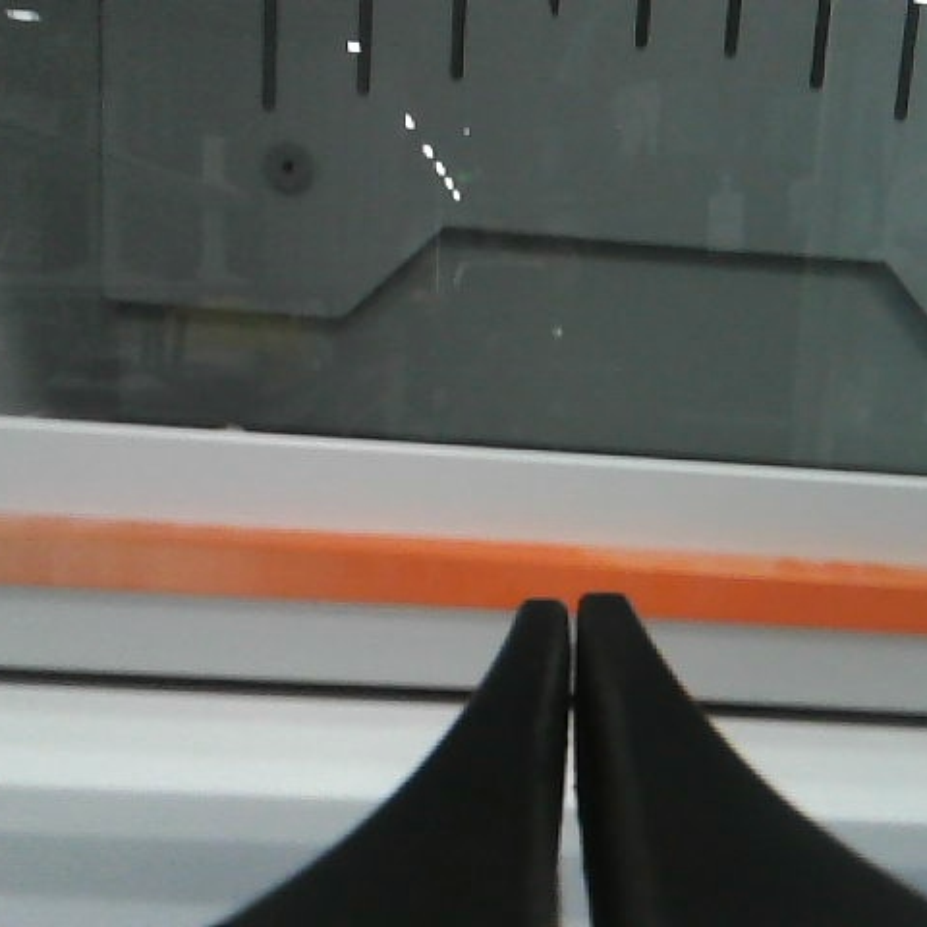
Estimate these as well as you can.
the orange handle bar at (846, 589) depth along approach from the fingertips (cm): 22.6
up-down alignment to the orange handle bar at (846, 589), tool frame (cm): down 13.1
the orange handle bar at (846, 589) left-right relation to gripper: right
